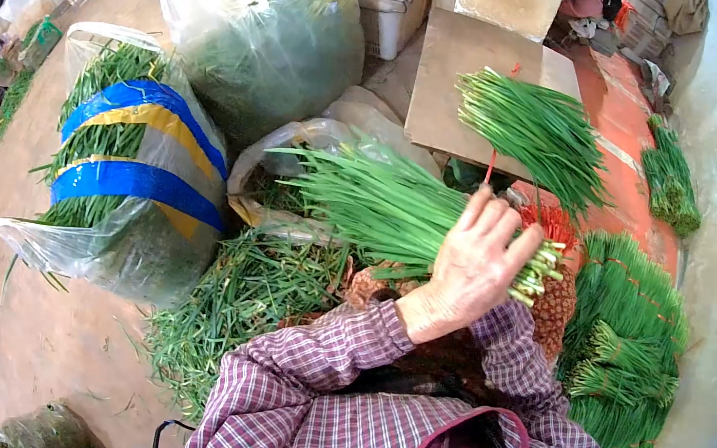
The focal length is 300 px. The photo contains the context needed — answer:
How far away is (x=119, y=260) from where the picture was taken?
16.14 inches

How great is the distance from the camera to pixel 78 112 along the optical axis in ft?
1.257

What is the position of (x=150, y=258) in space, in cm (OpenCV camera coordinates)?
(-39.4, 7.1, 47.0)

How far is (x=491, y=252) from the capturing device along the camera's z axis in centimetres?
23.3

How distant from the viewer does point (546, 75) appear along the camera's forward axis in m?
0.563

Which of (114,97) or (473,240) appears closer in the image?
(473,240)

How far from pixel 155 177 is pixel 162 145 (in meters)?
0.058

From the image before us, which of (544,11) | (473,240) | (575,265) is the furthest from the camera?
(575,265)

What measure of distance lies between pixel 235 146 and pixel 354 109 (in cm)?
35.9

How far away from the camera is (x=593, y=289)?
28.01 inches

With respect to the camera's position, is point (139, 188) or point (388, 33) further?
point (388, 33)

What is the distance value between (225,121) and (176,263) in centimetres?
39.7

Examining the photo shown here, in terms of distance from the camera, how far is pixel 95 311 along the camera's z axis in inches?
29.77

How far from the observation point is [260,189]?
2.636 ft

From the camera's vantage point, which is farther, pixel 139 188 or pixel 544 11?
pixel 544 11

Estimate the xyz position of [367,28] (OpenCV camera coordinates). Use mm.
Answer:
(49, -709, 930)

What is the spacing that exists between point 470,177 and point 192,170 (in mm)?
578

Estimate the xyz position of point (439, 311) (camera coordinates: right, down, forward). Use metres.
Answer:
(0.076, 0.081, 0.263)

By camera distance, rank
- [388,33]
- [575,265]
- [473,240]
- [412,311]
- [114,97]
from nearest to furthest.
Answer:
[473,240]
[412,311]
[114,97]
[575,265]
[388,33]

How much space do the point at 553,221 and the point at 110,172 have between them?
110.4 cm

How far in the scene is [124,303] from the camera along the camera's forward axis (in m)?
0.775

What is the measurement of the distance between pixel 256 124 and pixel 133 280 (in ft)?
1.685

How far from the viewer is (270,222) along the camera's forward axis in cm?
73.3
